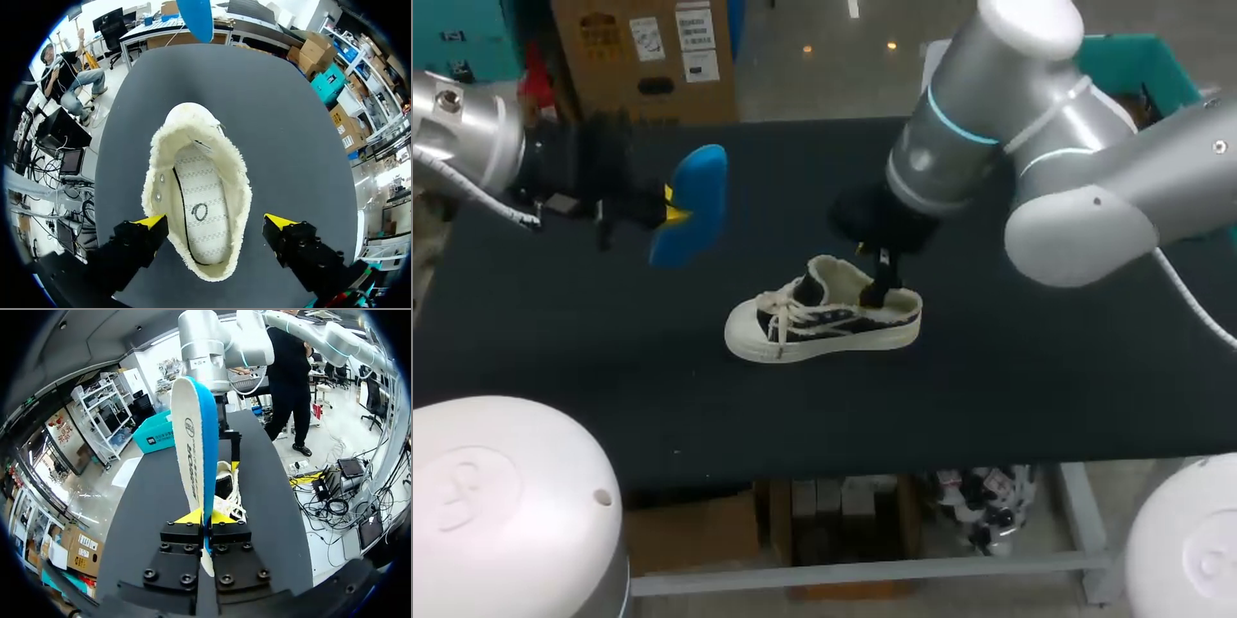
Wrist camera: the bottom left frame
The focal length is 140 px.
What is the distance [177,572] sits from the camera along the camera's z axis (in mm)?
48

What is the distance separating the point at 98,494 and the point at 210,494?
9.840ft

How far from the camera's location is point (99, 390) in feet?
7.148

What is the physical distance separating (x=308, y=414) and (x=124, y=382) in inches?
164.98

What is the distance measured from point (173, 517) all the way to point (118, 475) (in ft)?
3.070

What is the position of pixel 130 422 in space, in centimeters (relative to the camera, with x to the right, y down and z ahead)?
(-202.9, -102.8, 308.2)

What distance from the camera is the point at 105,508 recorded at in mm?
1684

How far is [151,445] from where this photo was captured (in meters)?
0.720

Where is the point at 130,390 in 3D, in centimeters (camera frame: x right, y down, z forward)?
(-215.9, -197.9, 304.6)

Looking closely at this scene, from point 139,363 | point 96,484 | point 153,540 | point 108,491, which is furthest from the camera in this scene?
point 139,363

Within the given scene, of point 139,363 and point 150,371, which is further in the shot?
point 150,371

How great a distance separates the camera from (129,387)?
9.801 feet

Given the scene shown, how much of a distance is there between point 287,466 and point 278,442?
0.429 metres

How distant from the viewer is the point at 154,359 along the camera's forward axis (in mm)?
3524

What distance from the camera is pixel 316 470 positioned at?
1090mm

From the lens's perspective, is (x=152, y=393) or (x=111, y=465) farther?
(x=152, y=393)

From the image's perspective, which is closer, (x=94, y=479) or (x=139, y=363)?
(x=94, y=479)

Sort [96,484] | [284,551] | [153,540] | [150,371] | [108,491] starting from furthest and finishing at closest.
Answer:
[150,371] → [96,484] → [108,491] → [153,540] → [284,551]

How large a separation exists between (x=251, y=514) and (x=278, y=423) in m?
1.162

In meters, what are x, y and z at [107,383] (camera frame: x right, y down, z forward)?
(-2.520, -1.984, 2.324)

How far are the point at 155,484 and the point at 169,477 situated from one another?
0.067 metres

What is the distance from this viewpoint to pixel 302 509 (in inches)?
32.35

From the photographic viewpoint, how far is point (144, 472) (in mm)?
632
